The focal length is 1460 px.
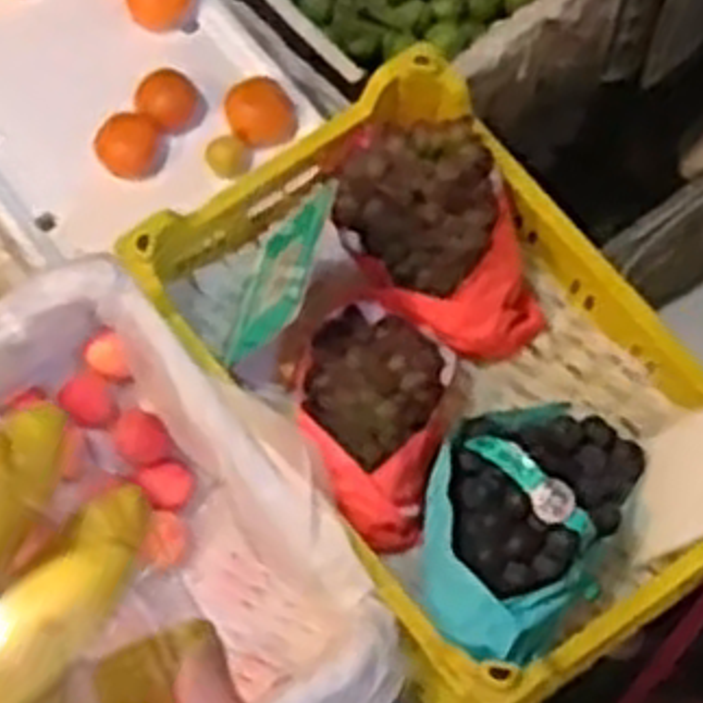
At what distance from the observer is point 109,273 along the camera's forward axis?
1.12m

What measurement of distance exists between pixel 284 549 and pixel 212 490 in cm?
14.5

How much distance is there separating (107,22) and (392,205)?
1.442 ft

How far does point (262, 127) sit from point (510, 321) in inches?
13.35

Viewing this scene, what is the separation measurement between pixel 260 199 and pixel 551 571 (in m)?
0.39

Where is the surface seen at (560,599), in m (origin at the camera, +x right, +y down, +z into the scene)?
(0.148, 0.175, 1.024)

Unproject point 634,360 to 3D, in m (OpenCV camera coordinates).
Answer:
(0.222, 0.008, 1.159)

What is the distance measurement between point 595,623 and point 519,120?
598 millimetres

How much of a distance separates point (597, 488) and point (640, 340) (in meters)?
0.16

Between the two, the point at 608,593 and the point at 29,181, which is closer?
the point at 608,593

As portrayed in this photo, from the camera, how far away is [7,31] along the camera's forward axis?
143.1 cm

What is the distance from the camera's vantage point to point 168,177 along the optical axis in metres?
1.36

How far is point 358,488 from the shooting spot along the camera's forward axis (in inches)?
41.90

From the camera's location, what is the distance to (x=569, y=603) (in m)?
1.03

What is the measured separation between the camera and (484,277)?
1.13 metres

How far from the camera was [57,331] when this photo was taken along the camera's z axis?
1145mm

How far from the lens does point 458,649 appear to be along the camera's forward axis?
38.53 inches

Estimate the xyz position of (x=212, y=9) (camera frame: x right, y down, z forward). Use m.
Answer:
(-0.133, -0.322, 1.430)

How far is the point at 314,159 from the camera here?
3.903 ft
